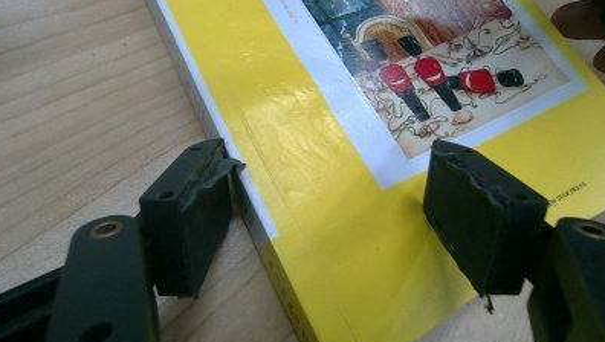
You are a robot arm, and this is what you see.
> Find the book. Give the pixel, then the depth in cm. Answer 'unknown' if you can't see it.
column 304, row 124, 11cm
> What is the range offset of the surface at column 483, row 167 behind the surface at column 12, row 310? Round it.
2cm.
